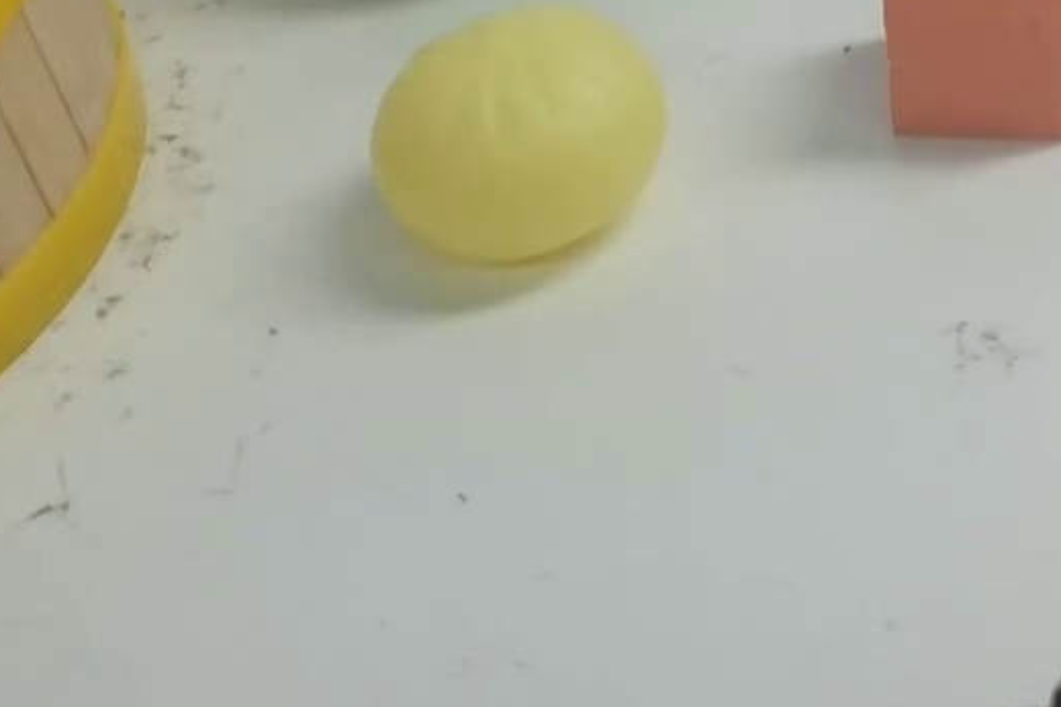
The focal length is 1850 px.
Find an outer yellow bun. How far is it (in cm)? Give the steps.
Position in the image: (518, 142)
Edge pixels: (379, 182), (660, 88)
Size in pixels = sqrt((660 - 379)**2 + (182 - 88)**2) = 296 px
Physical size ~ 5.1 cm
Depth = focal length * physical size / size in pixels = 1850 * 5.1 / 296 = 31.9 cm
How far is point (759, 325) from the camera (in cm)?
30.9
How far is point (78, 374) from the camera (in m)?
0.341
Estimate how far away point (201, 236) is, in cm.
36.3
